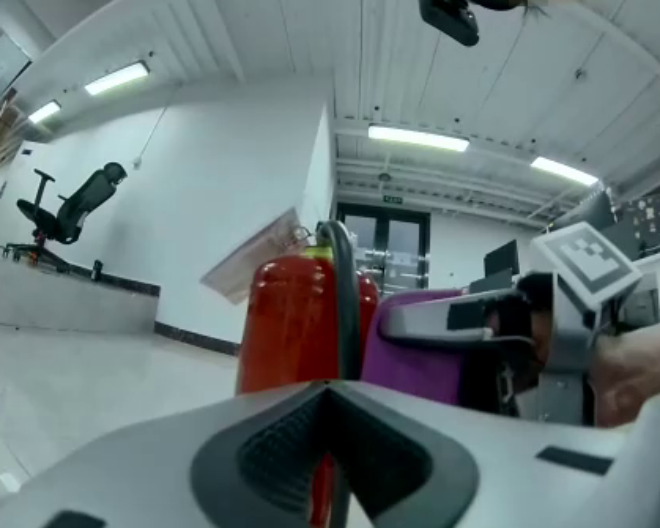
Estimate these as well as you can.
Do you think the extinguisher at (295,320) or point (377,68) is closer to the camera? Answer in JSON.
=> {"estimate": "extinguisher at (295,320)"}
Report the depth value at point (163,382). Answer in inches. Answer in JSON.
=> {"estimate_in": 30.2}
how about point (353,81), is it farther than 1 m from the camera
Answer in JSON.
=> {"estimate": true}
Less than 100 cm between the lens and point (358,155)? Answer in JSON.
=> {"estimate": false}
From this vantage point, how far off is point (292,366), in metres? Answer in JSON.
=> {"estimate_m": 0.165}
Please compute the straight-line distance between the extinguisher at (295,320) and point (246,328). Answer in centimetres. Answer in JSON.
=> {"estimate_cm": 5.6}
